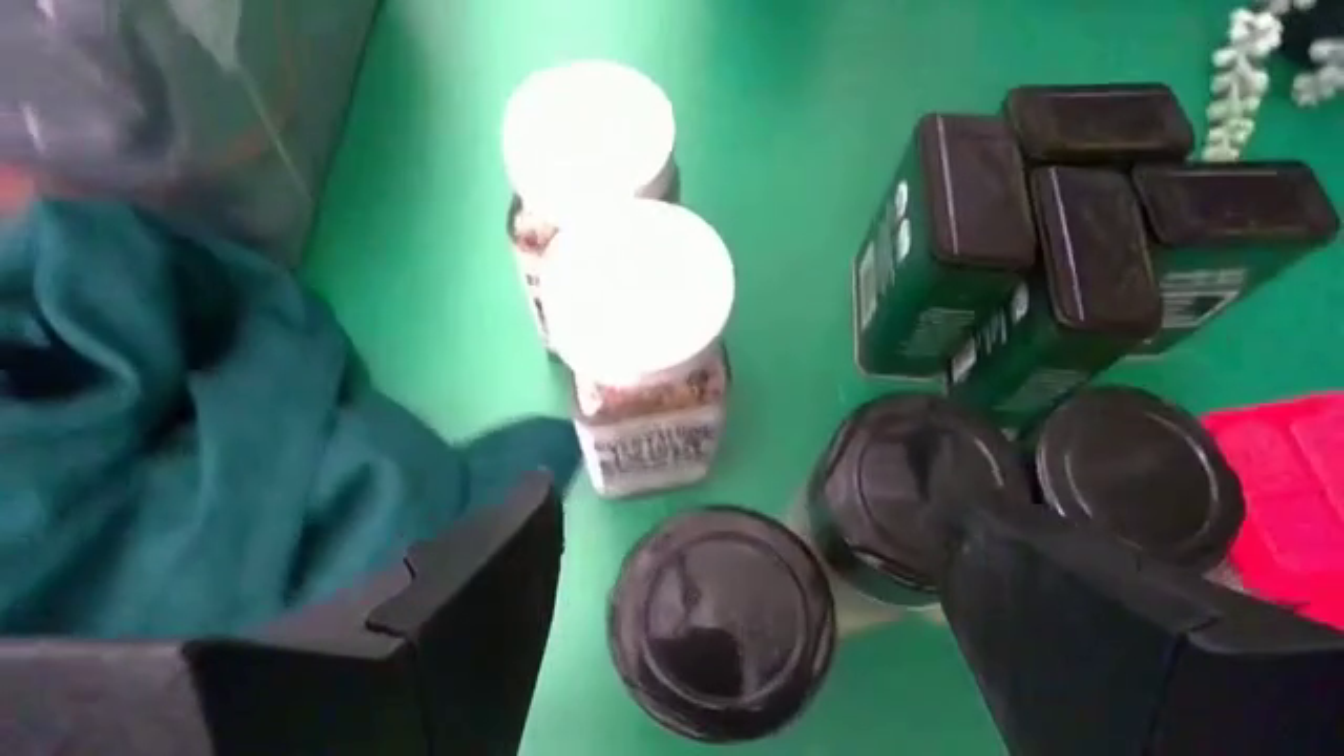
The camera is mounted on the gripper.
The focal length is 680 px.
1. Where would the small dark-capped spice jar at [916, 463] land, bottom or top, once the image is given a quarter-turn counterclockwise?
top
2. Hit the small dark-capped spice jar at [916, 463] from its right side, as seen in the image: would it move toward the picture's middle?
yes
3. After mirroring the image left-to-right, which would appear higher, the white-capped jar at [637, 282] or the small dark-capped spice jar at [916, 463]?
the white-capped jar
